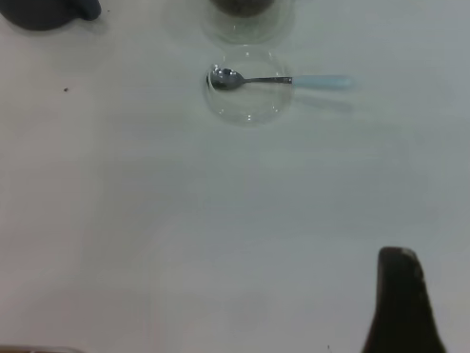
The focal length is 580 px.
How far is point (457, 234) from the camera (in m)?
0.493
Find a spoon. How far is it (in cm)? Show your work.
Pixel: (225, 79)
Edges: (208, 76), (348, 88)
Size in pixels = √((348 - 208)² + (88 - 76)²) = 141 px
Actual size ≈ 13.8 cm
Depth = focal length · actual size / size in pixels = 580 · 13.8 / 141 = 56.8 cm
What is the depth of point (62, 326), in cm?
45.4
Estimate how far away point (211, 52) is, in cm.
59.6
